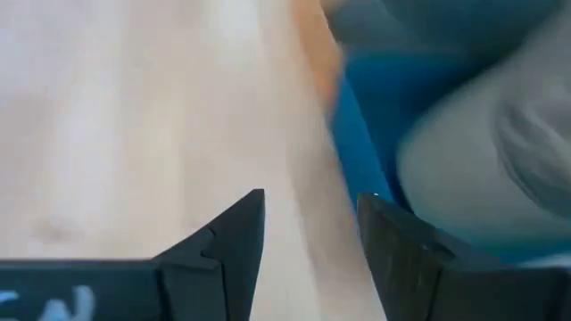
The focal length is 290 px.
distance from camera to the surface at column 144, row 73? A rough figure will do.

Approx. 10 inches

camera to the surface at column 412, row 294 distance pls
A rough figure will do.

Approx. 3 inches

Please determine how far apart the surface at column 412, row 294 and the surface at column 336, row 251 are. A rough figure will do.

Approx. 7 inches

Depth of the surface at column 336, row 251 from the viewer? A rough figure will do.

Approx. 9 inches

